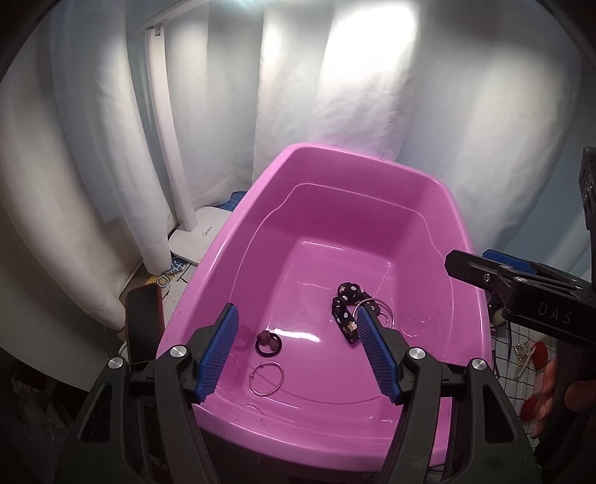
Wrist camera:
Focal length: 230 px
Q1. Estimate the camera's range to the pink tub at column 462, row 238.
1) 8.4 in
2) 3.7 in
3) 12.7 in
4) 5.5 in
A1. 1

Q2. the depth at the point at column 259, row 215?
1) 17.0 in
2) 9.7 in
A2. 2

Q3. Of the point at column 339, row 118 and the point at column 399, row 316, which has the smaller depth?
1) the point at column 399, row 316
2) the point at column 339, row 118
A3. 2

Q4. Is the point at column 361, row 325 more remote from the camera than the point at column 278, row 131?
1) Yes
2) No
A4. 2

